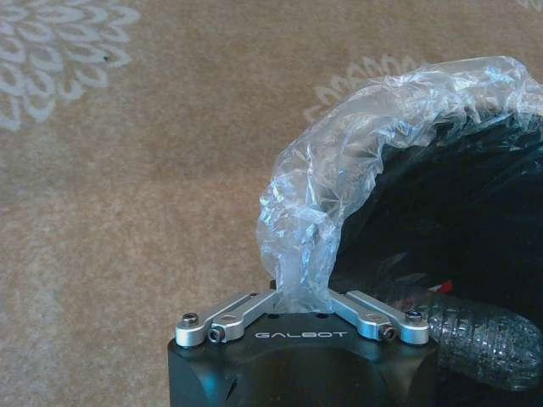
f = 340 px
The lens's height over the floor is 18 inches.
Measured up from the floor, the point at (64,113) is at 0 inches.
